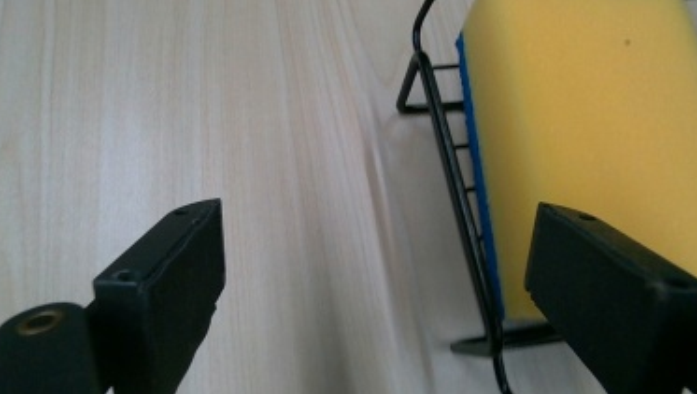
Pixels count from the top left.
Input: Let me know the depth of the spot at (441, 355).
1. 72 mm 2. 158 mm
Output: 2
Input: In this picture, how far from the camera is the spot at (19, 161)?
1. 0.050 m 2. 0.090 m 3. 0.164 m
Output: 3
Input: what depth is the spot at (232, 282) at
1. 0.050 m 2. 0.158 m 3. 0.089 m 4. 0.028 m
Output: 2
